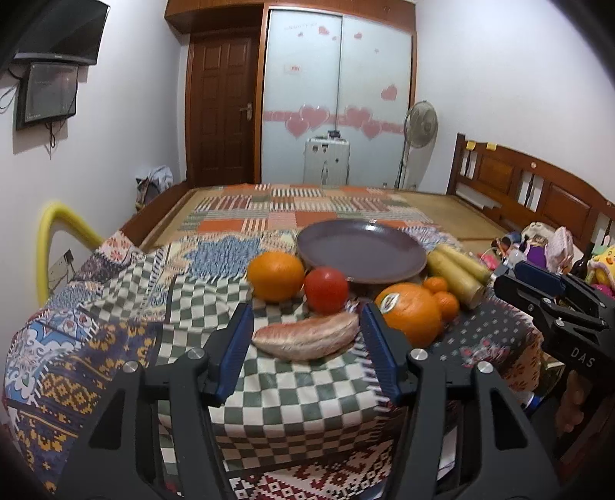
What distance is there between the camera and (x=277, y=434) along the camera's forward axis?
13.4 cm

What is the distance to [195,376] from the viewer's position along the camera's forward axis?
0.204 feet

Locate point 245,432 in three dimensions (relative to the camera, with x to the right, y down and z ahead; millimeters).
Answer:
(-46, 137, 131)

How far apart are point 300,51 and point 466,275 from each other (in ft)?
7.54

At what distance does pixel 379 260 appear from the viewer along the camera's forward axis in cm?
33.2

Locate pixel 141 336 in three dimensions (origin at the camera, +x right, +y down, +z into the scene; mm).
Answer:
(-170, 90, 184)

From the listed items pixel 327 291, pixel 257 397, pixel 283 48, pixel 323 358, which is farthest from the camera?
pixel 283 48

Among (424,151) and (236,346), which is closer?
(236,346)

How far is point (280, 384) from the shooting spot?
0.535ft

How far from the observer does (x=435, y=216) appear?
1.12m

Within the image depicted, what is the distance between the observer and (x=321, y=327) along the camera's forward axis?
198 millimetres

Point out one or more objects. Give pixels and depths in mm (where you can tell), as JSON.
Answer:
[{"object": "yellow tube", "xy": [44, 240]}, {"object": "empty purple plate", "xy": [361, 250], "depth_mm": 357}, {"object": "pink sweet potato", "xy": [308, 340], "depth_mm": 188}, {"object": "bed mat", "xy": [308, 211], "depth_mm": 1038}, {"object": "patchwork cloth", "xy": [135, 308], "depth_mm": 248}, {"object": "red tomato", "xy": [326, 289], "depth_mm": 225}]

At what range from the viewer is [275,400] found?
151 mm

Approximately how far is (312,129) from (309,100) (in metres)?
0.29

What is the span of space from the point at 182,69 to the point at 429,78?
106.29 inches

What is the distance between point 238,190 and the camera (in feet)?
4.23

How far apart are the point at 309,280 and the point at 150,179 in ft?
6.13
